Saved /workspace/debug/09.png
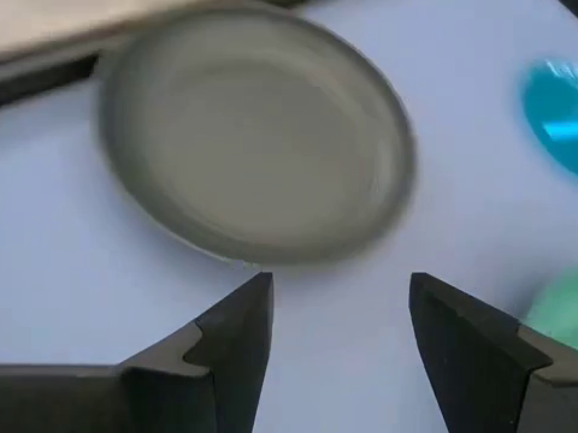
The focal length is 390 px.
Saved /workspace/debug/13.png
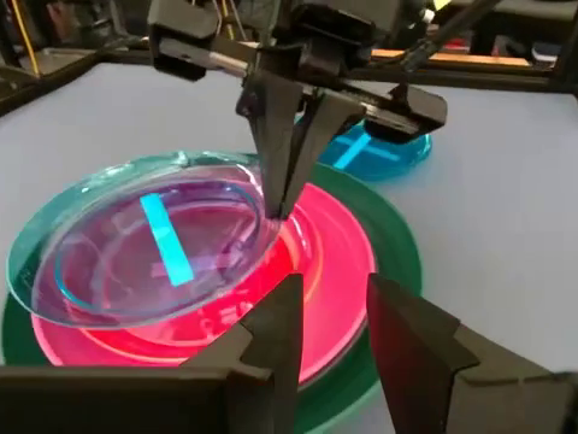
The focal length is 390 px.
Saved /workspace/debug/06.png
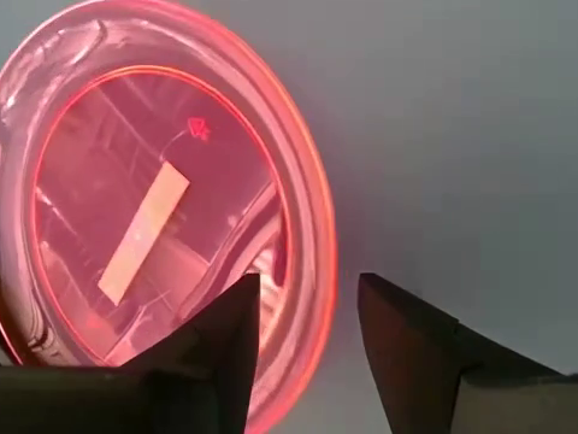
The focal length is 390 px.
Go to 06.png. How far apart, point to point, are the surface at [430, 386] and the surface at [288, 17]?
Around 0.103m
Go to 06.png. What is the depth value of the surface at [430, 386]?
Around 0.068m
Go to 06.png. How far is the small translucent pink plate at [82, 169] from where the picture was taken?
Around 0.148m
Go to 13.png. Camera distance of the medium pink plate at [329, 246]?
Around 0.240m
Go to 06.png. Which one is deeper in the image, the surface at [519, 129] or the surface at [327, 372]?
The surface at [327, 372]
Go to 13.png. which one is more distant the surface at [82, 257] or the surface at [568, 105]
The surface at [568, 105]
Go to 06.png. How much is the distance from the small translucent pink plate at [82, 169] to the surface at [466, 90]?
Around 0.135m
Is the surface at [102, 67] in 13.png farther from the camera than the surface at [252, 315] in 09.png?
Yes
